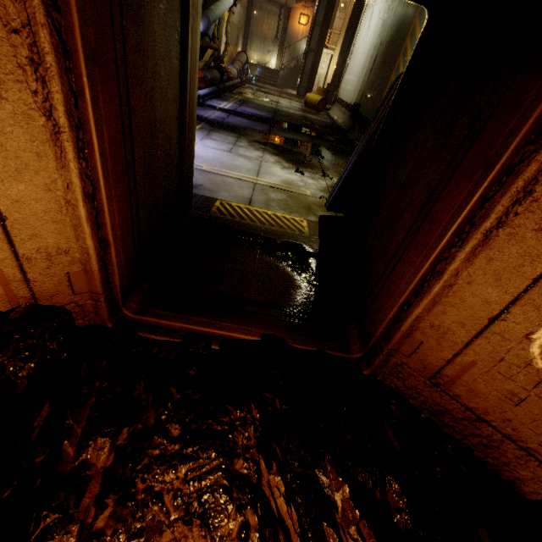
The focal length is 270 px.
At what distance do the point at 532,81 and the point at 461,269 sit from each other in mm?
878

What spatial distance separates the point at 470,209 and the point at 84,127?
192 cm

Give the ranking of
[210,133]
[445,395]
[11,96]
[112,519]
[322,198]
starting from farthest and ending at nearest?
[210,133], [322,198], [445,395], [112,519], [11,96]

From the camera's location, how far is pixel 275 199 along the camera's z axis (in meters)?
4.67

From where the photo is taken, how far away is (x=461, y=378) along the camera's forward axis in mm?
1719

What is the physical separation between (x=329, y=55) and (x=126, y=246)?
30479 millimetres

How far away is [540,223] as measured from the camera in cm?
123

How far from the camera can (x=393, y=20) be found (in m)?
10.2

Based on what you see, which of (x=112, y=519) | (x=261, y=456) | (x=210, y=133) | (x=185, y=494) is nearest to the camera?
(x=112, y=519)

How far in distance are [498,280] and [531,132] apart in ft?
2.28

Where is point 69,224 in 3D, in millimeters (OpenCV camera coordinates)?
(-1066, -245, 1437)

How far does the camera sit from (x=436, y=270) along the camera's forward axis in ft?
5.24

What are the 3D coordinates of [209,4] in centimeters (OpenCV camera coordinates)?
(-296, -1285, 1308)

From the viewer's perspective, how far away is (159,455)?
1364 millimetres

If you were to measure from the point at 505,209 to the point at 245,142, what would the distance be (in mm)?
6869

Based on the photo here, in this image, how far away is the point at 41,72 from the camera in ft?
3.41

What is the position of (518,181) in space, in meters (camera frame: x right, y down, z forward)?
(1.10, -0.40, 1.20)

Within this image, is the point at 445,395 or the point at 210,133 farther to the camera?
the point at 210,133

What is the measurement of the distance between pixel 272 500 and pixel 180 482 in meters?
0.45

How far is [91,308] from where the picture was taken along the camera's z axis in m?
1.83

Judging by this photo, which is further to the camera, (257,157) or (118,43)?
(257,157)

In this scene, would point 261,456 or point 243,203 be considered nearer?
point 261,456

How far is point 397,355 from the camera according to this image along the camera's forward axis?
1.95 meters
